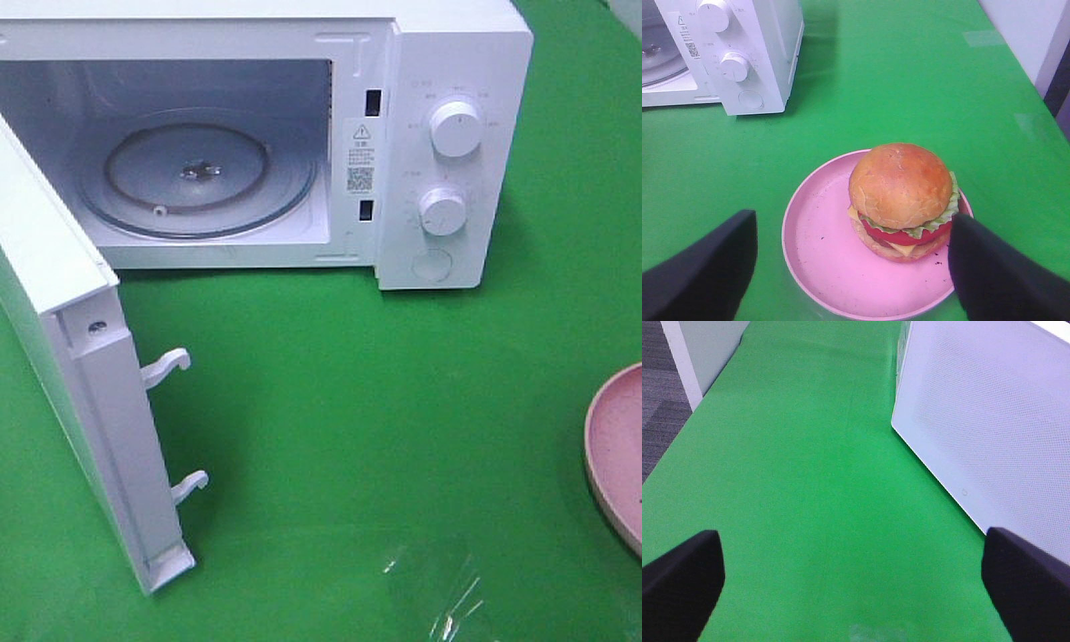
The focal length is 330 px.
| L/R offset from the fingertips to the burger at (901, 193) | right: 4.7 cm |
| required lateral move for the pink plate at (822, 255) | left |
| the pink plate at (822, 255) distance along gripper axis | 21.5 cm |
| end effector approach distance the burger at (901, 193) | 18.5 cm |
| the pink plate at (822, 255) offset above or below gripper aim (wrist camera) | down: 17.9 cm |
